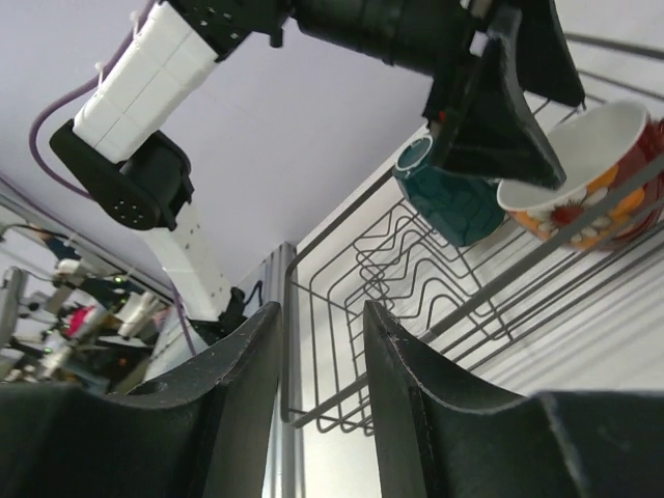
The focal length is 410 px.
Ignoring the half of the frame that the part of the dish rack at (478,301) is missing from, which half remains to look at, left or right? Right
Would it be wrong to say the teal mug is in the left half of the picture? Yes
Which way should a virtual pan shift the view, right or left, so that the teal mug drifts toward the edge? Left
